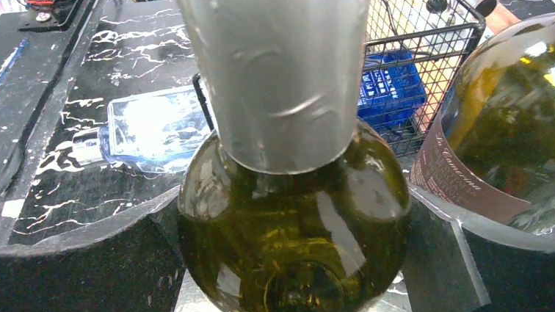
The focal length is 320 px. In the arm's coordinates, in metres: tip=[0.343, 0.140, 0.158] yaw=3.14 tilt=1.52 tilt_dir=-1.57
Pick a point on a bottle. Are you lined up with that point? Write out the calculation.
Bottle: at (513, 160)
Where the gripper would land if it went straight down: (297, 266)
Error right in the picture ≈ 0.081 m
Error up in the picture ≈ -0.010 m, after correcting for the viewing angle (in raw pixels, the point is above the landing spot)
Picture right, in the arm's axes = (cos(yaw), sin(yaw)) = (cos(3.14), sin(3.14)) = (-1.000, 0.002)
Picture up, in the arm's axes = (-sin(yaw), cos(yaw)) = (-0.002, -1.000)
Move = error right · picture right + error up · picture up = 0.081 · (-1.000, 0.002) + (-0.010) · (-0.002, -1.000) = (-0.081, 0.010) m
Target = tip + move = (0.343, 0.140) + (-0.081, 0.010) = (0.262, 0.150) m
Distance to move = √((-0.081)² + 0.010²) = 0.082 m
Lined up (within 0.02 m)? 0.082 ≥ 0.02, so no
